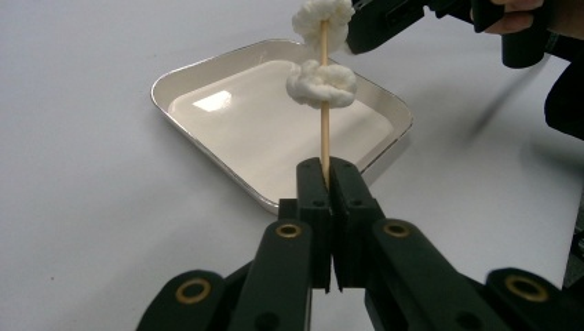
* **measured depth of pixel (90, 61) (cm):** 24.3
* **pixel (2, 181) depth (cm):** 15.9
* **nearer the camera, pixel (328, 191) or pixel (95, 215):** pixel (328, 191)
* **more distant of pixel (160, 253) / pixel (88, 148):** pixel (88, 148)
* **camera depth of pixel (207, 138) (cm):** 20.0
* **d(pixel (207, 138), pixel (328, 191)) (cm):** 12.7
